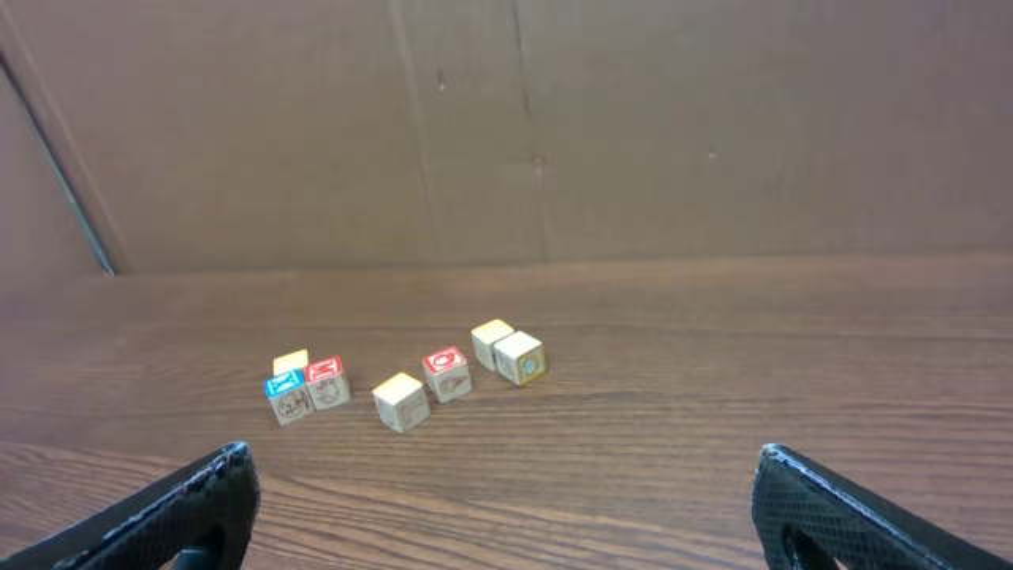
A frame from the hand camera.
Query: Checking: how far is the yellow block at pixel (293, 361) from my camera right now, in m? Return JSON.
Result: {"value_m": 0.464}
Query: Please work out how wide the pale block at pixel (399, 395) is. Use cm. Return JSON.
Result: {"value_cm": 4.1}
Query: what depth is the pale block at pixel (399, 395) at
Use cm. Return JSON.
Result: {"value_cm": 39.3}
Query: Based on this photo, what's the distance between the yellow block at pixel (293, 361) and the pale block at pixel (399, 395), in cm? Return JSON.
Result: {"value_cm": 13.2}
